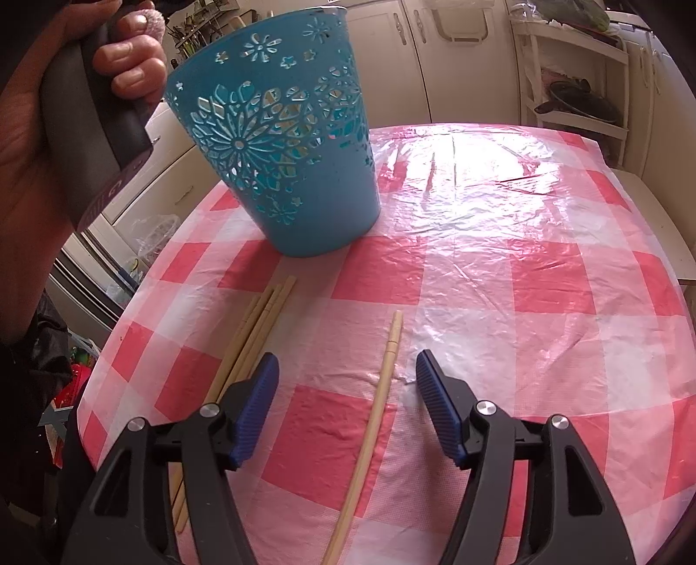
Where along the depth axis is the point at [433, 475], counting from the camera?
89 millimeters

Where along the depth axis is the single chopstick seen at [383, 383], counting from the camera?
124 millimeters

Where along the depth axis is the basket seen at [287, 165], counting from the camera?
133 millimeters

Where along the depth axis is the pink checked table seen at [522, 244], counting from the camera?
147 millimeters

